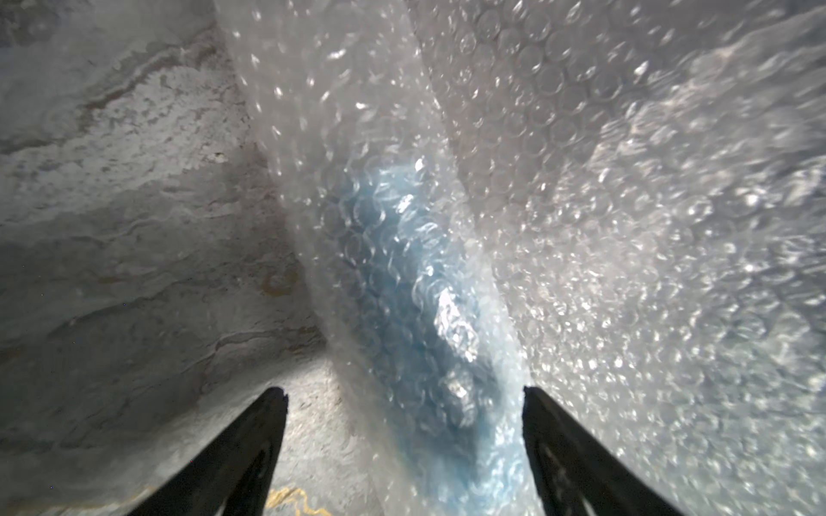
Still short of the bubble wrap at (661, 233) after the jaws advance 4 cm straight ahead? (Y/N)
N.
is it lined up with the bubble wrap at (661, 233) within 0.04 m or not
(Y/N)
N.
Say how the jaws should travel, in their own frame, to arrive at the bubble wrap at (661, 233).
8.0 cm to the right, 5.1 cm up, 2.1 cm forward.
